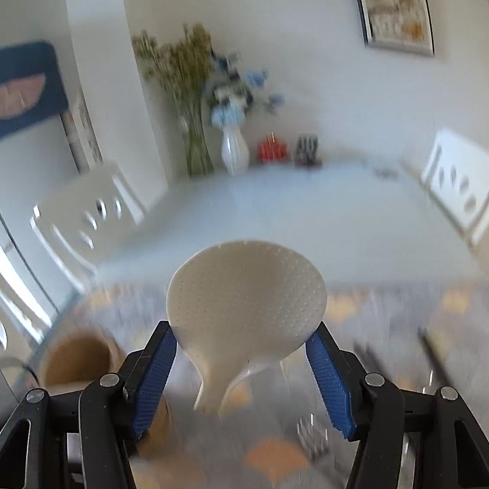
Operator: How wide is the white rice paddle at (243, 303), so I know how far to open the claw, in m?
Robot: I'd put it at 0.07 m.
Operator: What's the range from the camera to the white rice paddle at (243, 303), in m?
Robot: Maybe 0.11 m.
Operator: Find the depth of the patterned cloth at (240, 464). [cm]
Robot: About 21 cm from the camera.
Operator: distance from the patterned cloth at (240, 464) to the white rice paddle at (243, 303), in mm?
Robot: About 205 mm apart.
